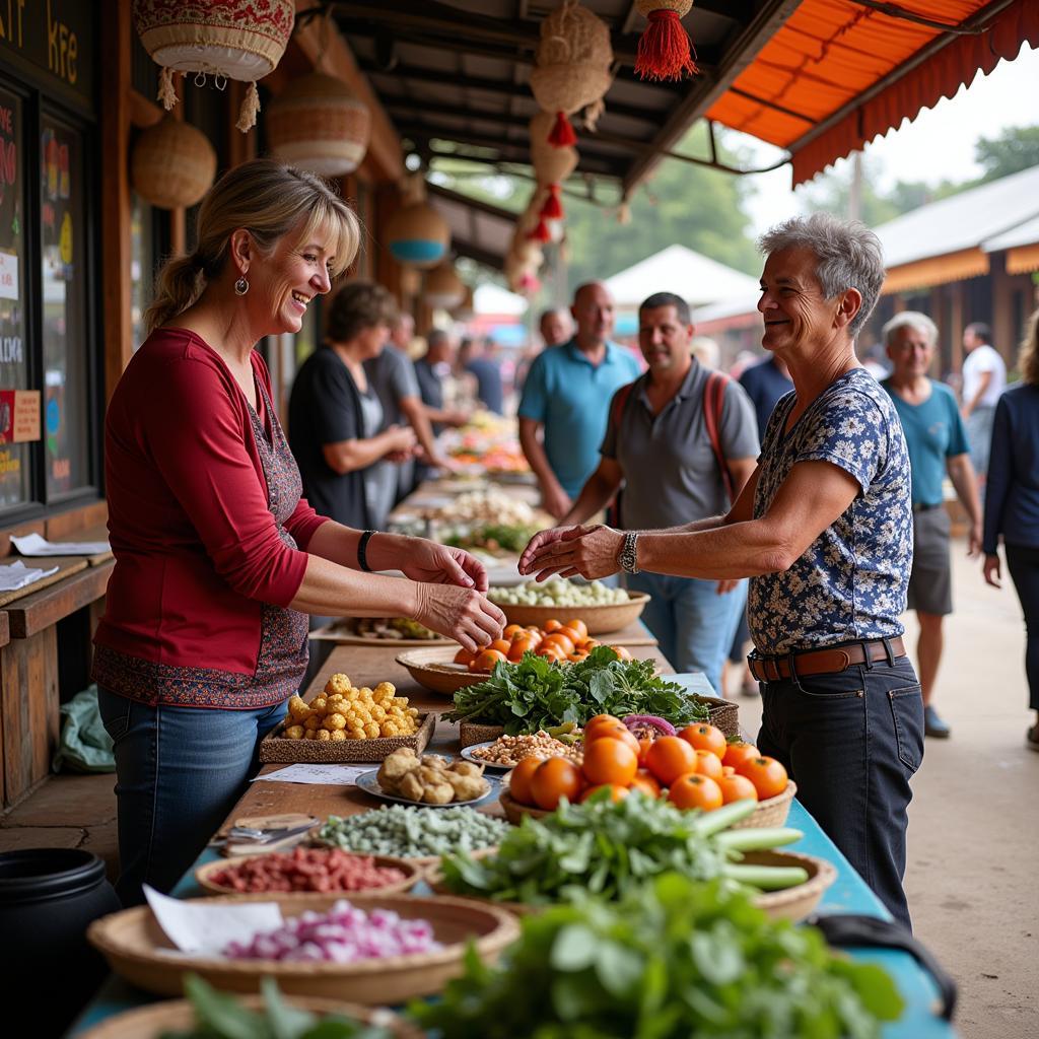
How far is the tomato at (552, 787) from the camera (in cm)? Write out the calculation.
Edges: (553, 756), (553, 810)
True size ≈ 9.2 cm
Apparent size = 810 − 756 = 54 px
Focal length ≈ 1270 px
Distance from the camera = focal length × true size ÷ apparent size = 1270 × 9.2 ÷ 54 = 216.4 cm
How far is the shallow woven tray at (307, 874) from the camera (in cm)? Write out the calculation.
Edges: (195, 874), (418, 871)
True size ≈ 34.1 cm
Apparent size = √((418 − 195)² + (874 − 871)²) = 223 px
Distance from the camera = focal length × true size ÷ apparent size = 1270 × 34.1 ÷ 223 = 194.2 cm
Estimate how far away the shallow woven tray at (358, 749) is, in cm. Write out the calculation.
Edges: (258, 752), (432, 735)
True size ≈ 37.4 cm
Apparent size = √((432 − 258)² + (752 − 735)²) = 175 px
Distance from the camera = focal length × true size ÷ apparent size = 1270 × 37.4 ÷ 175 = 271.4 cm
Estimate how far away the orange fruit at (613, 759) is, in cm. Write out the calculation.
Edges: (582, 763), (638, 763)
True size ≈ 9.4 cm
Apparent size = 638 − 582 = 56 px
Distance from the camera = focal length × true size ÷ apparent size = 1270 × 9.4 ÷ 56 = 213.2 cm
